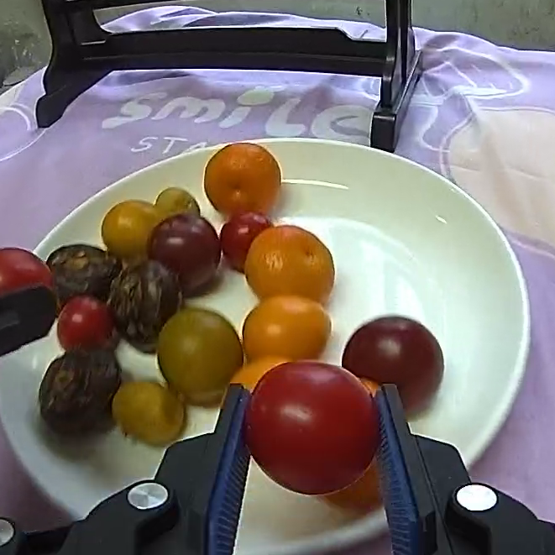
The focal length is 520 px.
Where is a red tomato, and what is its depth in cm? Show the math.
Pixel: (308, 415)
Edge pixels: (245, 428), (377, 428)
Apparent size = 377 - 245 = 132 px
Physical size ≈ 2.8 cm
Distance = focal length × physical size / apparent size = 520 × 2.8 / 132 = 11.0 cm
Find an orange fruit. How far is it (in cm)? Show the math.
Pixel: (285, 263)
Edge pixels: (246, 260), (333, 265)
Apparent size = √((333 - 246)² + (265 - 260)²) = 87 px
Physical size ≈ 4.1 cm
Distance = focal length × physical size / apparent size = 520 × 4.1 / 87 = 24.5 cm
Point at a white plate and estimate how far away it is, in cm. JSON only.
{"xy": [411, 244], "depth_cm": 27.8}
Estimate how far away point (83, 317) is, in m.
0.23
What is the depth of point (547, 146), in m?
0.34
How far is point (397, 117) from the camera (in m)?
0.37
